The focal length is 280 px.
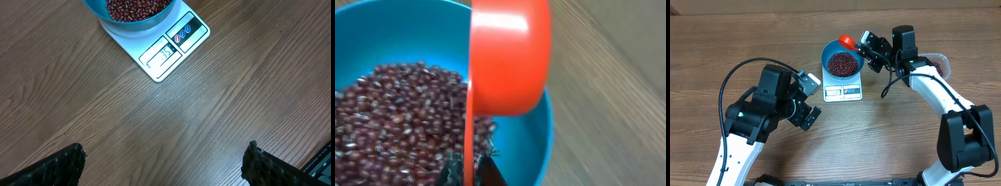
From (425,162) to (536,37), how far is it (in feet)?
0.442

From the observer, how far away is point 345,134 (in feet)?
0.610

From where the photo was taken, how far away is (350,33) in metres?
0.186

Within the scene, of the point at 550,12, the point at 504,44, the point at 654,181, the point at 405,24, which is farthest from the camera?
the point at 550,12

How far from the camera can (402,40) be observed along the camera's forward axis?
0.714ft

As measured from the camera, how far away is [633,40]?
365 mm

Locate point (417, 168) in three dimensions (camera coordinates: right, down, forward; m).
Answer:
(-0.058, 0.052, 0.193)

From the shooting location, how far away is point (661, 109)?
0.354 m

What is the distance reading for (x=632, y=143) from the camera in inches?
12.47

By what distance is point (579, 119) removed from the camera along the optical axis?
312 millimetres

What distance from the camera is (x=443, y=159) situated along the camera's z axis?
7.87 inches

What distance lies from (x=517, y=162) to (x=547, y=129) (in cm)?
3.7

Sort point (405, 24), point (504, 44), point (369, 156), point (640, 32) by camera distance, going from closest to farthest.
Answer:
point (504, 44) < point (369, 156) < point (405, 24) < point (640, 32)

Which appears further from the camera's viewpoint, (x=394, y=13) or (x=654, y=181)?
(x=654, y=181)

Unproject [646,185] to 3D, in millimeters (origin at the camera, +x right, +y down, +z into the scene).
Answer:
(146, 92, 298)

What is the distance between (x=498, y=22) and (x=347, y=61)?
151 mm

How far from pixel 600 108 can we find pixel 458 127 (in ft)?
0.606

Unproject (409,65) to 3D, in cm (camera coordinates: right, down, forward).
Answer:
(-7.8, -2.3, 22.9)

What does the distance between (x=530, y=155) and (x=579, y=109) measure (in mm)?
152

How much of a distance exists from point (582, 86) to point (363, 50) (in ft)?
0.791

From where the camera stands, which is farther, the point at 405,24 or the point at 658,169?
the point at 658,169

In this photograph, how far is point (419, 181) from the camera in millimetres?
190

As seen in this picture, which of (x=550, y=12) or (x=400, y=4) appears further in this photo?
(x=550, y=12)
